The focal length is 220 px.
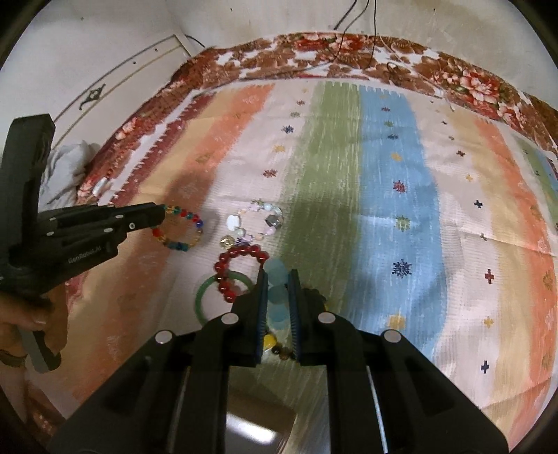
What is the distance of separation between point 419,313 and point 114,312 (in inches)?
15.31

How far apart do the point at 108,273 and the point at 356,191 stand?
1.321 ft

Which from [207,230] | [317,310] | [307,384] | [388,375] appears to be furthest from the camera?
[207,230]

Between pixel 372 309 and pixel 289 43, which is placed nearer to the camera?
pixel 372 309

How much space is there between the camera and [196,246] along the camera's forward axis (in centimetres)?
26.8

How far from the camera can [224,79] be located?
1.957 feet

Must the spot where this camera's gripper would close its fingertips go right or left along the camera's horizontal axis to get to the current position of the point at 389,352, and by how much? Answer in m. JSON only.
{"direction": "right", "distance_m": 0.036}

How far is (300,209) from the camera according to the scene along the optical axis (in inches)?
10.79

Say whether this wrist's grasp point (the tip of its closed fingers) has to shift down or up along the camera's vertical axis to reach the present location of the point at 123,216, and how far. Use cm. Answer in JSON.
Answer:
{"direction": "up", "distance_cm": 4.4}

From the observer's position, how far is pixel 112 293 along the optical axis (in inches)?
9.46

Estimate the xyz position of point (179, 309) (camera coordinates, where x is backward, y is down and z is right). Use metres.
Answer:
(-0.223, 0.099, -0.119)

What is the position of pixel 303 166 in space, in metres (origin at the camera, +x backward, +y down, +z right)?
(-0.315, -0.090, 0.037)

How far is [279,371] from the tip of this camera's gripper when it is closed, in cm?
11.7

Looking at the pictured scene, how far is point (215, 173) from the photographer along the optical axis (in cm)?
33.8

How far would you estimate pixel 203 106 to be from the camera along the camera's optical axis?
508 mm

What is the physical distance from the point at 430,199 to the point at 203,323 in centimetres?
33.0

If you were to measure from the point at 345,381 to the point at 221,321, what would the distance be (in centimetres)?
5.0

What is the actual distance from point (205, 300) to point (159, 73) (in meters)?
1.053

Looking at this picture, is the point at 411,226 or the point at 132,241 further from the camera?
the point at 132,241

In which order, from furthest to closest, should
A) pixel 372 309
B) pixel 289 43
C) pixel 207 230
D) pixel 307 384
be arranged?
pixel 289 43 → pixel 207 230 → pixel 372 309 → pixel 307 384

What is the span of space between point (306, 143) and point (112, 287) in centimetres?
39.5

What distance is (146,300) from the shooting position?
0.753 feet

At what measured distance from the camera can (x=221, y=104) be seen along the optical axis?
0.488 metres

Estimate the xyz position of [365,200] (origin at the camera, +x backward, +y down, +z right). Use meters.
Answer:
(-0.263, -0.033, 0.113)

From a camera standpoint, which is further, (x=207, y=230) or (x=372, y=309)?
(x=207, y=230)

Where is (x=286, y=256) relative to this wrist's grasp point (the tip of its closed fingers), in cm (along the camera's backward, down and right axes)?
(-11.4, -0.2, 0.7)

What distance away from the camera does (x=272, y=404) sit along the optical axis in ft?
0.516
